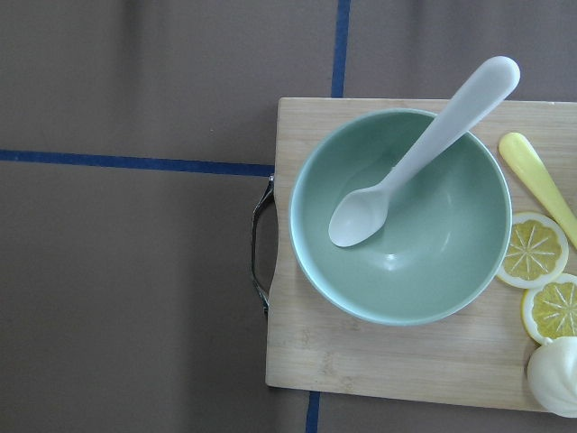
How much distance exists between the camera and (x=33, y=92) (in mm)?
379

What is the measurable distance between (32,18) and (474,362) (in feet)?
1.591

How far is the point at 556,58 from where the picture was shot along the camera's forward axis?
328mm

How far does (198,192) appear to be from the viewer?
0.364 metres

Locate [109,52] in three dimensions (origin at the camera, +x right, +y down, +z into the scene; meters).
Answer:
(-0.160, -0.144, 0.369)

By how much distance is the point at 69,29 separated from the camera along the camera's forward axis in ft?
1.224

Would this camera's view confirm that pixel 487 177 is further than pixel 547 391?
No

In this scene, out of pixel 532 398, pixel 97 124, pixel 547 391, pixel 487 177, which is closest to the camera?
pixel 487 177

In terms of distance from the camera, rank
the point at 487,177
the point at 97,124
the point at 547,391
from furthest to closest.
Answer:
1. the point at 97,124
2. the point at 547,391
3. the point at 487,177

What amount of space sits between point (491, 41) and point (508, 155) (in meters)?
0.095

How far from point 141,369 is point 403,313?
0.800 ft

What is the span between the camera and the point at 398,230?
0.312 meters

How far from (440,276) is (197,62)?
26.3 centimetres

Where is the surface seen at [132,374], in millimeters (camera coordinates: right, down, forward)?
(-141, 144, 375)

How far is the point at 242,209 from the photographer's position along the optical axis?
1.181 ft

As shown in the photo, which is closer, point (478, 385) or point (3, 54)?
point (478, 385)

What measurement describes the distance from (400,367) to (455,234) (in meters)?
0.122

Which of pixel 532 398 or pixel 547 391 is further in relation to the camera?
pixel 532 398

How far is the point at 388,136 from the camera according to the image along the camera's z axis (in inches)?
11.22

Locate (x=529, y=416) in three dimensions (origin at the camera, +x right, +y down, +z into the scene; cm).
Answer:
(19.5, 16.3, 33.6)

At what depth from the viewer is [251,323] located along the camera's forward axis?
0.362m

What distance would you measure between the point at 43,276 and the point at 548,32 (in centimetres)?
47.8

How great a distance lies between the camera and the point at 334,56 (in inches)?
13.68
